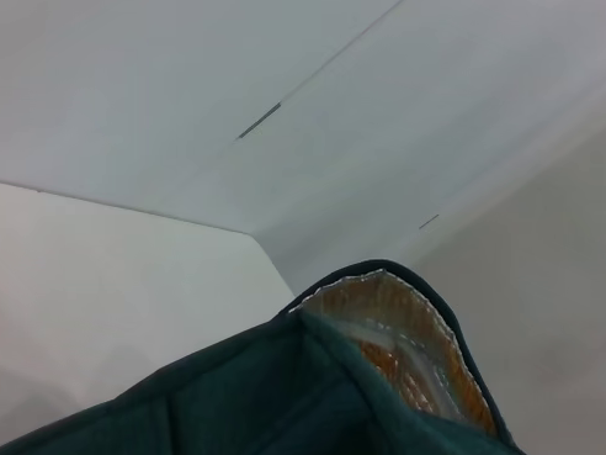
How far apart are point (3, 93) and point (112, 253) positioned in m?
0.174

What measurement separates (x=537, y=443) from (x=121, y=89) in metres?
1.271

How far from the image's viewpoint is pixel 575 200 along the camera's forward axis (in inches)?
57.48

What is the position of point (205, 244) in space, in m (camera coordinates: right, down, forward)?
(-0.093, 0.016, 0.706)

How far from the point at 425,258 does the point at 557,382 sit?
338mm

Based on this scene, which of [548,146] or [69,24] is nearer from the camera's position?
[69,24]

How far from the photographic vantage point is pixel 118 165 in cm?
52.7

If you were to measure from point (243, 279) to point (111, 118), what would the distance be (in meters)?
0.299

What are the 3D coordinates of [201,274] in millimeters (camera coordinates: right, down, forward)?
(-89, 41, 655)

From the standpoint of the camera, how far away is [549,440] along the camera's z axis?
1470 millimetres

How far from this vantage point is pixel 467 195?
4.071ft

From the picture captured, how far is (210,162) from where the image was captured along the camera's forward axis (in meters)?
0.598

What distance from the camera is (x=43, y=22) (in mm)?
366

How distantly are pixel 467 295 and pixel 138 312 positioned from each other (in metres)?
1.086

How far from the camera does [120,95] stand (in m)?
0.452

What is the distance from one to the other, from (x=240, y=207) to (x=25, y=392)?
373 mm

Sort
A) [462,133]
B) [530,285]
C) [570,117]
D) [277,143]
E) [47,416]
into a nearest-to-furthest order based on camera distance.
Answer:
[47,416], [277,143], [462,133], [570,117], [530,285]

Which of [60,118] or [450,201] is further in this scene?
[450,201]

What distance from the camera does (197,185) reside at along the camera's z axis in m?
0.626

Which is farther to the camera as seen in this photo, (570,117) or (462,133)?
(570,117)

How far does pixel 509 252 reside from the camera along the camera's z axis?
1490 mm

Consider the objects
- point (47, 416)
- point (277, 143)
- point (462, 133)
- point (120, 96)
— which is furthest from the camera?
point (462, 133)

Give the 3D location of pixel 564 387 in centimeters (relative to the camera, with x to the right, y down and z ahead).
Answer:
(49.7, 30.5, 146.4)
